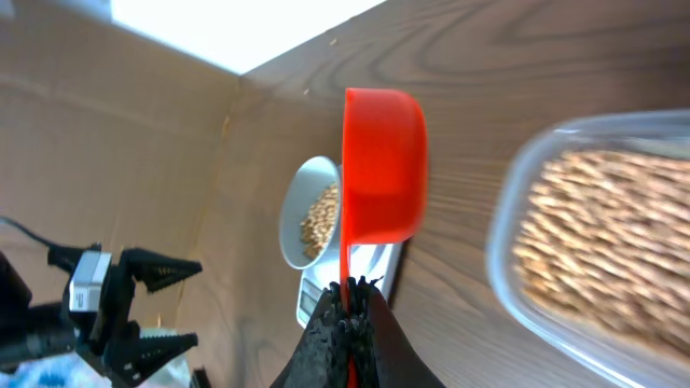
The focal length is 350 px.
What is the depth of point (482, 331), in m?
0.27
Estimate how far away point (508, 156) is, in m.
0.29
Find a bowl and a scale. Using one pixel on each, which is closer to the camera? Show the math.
Bowl: at (317, 174), depth: about 39.9 cm
Scale: at (374, 259), depth: about 34.9 cm
Compare the depths: 34.9 < 39.9
Closer: scale
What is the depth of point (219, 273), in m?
0.82
